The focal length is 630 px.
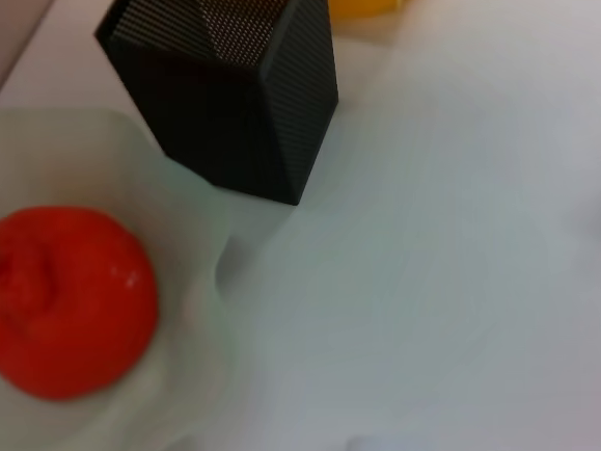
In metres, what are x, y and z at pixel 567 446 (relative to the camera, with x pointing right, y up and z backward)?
(0.109, -0.091, -0.260)

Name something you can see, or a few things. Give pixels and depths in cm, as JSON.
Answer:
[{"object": "plate", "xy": [181, 327], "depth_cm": 28.3}, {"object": "pen holder", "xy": [234, 89], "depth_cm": 24.6}]

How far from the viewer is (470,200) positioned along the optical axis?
0.315m

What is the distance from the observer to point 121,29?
25.6 centimetres

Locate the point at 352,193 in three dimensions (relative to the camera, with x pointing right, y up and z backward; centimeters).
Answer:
(2.7, 1.6, -32.5)

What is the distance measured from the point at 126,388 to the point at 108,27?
15.8 centimetres

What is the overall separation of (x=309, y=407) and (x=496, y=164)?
0.152 metres

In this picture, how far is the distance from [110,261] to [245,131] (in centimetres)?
8.2

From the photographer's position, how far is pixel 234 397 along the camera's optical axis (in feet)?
0.943

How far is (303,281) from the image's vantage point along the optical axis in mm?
308

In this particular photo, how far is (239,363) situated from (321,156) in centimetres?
11.7

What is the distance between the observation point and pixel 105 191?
1.014 ft

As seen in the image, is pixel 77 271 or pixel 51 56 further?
pixel 51 56

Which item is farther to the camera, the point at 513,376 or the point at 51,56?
the point at 51,56

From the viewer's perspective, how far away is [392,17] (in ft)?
1.228

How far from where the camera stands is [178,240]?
11.26 inches

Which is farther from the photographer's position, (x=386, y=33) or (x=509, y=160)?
(x=386, y=33)

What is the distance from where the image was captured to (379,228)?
0.315 meters
